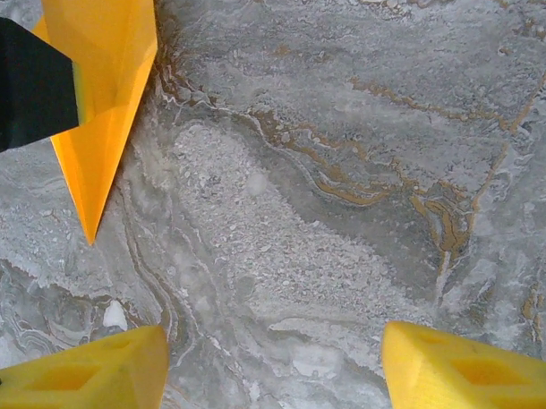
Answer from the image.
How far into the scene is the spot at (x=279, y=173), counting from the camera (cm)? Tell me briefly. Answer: Along the camera's viewing axis, the spot at (x=279, y=173) is 18.3 cm out.
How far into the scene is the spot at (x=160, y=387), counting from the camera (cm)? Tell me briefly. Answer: Along the camera's viewing axis, the spot at (x=160, y=387) is 8.9 cm out.
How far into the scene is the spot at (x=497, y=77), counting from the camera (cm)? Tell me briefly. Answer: Along the camera's viewing axis, the spot at (x=497, y=77) is 14.5 cm out.
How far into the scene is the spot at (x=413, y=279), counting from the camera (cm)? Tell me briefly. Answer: Along the camera's viewing axis, the spot at (x=413, y=279) is 14.9 cm out.
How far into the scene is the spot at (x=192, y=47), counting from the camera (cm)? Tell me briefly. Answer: Along the camera's viewing axis, the spot at (x=192, y=47) is 21.9 cm out.
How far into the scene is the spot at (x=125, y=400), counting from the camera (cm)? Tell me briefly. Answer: Along the camera's viewing axis, the spot at (x=125, y=400) is 7.0 cm out.
